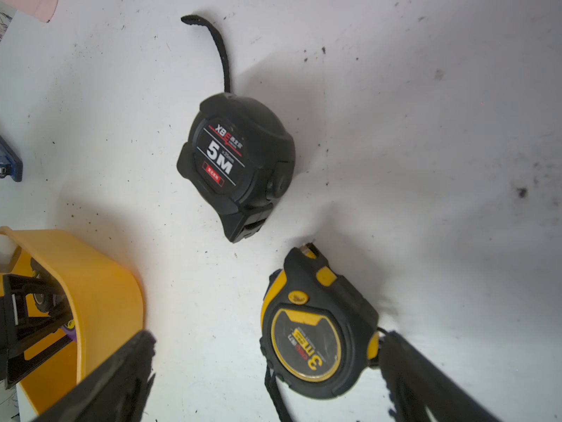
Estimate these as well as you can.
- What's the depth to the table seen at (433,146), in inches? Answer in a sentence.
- Seen from the camera, the table seen at (433,146) lies at a depth of 5.0 in.
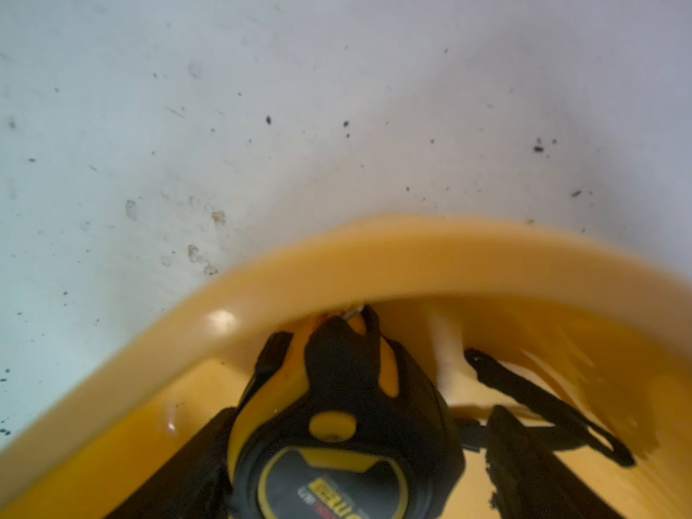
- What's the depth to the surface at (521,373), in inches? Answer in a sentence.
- Seen from the camera, the surface at (521,373) lies at a depth of 4.2 in.
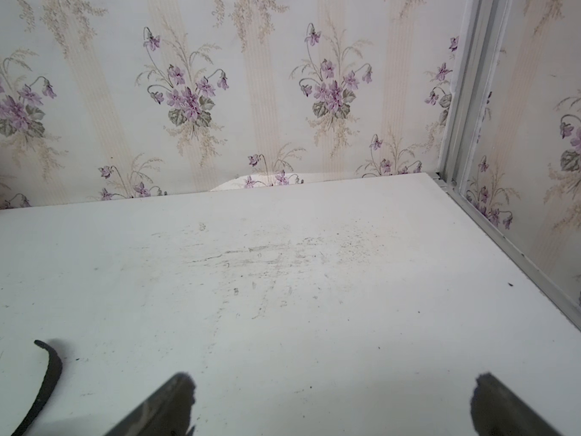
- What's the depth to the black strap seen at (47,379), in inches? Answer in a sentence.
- Seen from the camera, the black strap seen at (47,379) lies at a depth of 9.2 in.
